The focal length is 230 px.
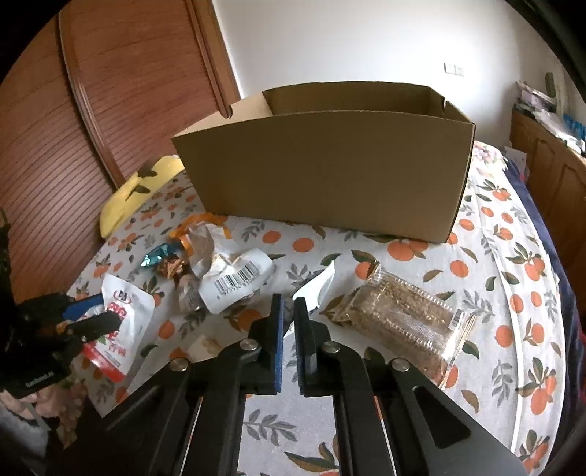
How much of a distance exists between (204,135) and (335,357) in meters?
0.221

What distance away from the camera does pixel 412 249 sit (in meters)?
0.192

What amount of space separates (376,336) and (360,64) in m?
1.952

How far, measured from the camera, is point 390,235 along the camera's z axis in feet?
0.689

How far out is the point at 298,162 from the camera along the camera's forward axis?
18.8 cm

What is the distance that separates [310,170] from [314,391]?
0.557 feet

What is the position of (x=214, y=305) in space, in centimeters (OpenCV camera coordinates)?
(-6.0, 5.1, 17.3)

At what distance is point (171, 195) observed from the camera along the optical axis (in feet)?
1.278

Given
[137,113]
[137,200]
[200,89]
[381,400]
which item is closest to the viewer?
[381,400]

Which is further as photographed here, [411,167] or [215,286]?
[215,286]

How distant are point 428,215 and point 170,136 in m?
0.982

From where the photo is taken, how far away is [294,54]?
1413 mm

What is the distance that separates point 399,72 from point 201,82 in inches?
57.18

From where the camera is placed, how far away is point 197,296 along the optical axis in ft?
0.601

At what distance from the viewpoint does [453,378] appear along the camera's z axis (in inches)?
4.07

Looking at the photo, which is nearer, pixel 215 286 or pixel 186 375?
pixel 186 375

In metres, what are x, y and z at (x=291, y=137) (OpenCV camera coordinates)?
(0.003, -0.086, 0.171)

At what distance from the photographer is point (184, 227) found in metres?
0.271

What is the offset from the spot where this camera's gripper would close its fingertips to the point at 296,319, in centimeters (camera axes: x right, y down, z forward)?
(0.3, 0.0, -2.8)

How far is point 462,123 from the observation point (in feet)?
0.341

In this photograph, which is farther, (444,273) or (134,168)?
(134,168)

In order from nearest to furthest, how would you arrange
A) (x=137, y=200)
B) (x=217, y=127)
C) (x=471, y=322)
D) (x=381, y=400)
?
(x=381, y=400) < (x=471, y=322) < (x=217, y=127) < (x=137, y=200)

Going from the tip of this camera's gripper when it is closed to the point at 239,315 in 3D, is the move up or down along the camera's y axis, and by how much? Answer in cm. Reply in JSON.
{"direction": "down", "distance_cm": 2.6}

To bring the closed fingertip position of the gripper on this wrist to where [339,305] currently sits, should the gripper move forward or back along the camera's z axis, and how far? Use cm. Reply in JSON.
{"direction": "forward", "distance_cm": 4.1}

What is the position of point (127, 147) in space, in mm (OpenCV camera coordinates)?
(-593, -352, 628)

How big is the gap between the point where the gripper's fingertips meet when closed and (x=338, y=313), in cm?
5.1

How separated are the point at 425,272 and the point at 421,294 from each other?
42 mm
